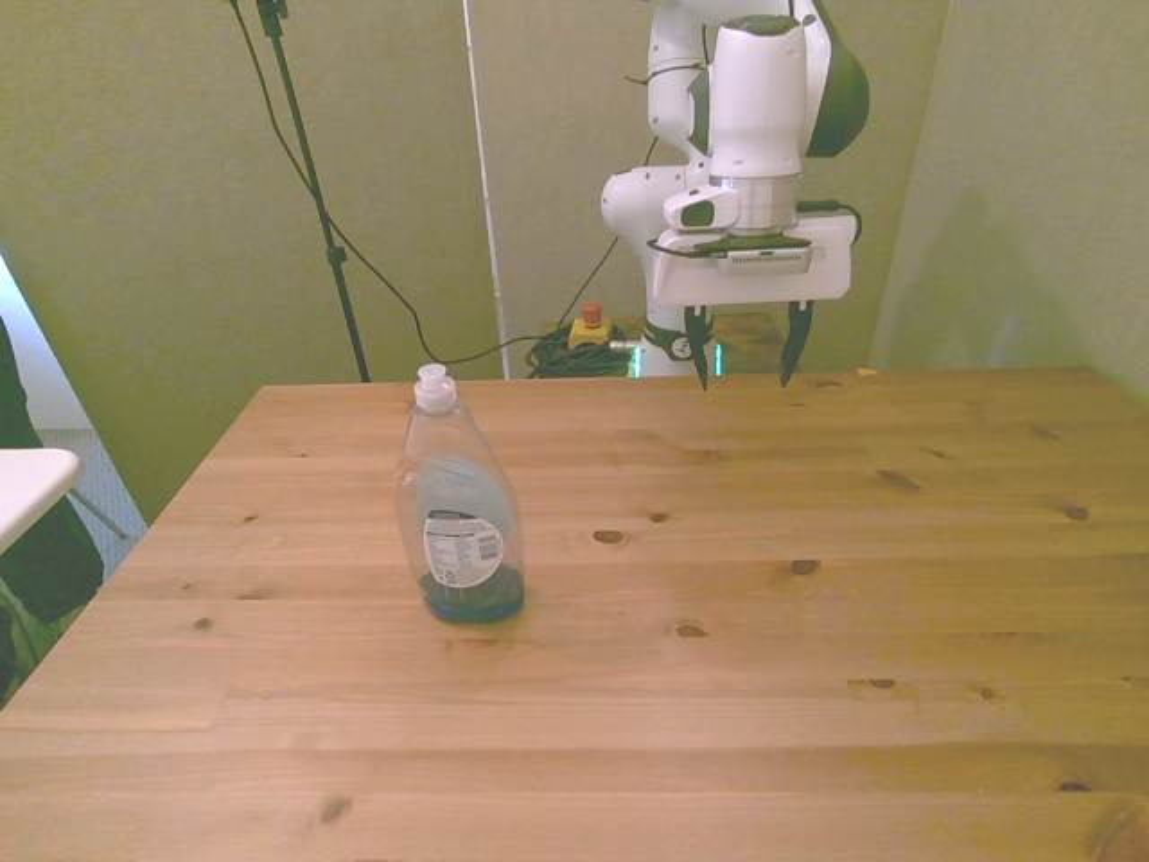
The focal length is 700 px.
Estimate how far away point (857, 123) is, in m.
0.697
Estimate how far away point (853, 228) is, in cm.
68.9
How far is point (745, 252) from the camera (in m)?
0.690
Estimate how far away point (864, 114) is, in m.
0.699
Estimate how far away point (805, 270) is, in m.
0.693
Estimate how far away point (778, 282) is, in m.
0.699
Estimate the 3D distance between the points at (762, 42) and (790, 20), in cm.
4.0
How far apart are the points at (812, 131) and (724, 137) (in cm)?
12.1
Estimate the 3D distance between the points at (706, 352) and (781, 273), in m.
0.109
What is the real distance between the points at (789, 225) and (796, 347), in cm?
13.4
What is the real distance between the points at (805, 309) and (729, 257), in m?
0.098
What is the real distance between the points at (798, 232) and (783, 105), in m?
0.120
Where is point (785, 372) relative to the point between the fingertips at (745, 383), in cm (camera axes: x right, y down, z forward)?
3.9, -1.0, -1.5
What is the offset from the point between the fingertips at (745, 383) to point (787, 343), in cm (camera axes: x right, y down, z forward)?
3.6, -4.0, -2.9
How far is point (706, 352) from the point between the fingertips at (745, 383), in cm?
6.2
